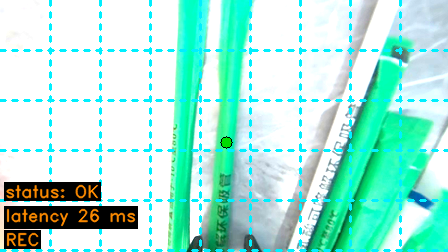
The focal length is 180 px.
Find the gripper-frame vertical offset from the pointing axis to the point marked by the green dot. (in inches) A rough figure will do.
Up: 2 inches.
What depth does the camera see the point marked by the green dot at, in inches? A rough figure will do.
3 inches.
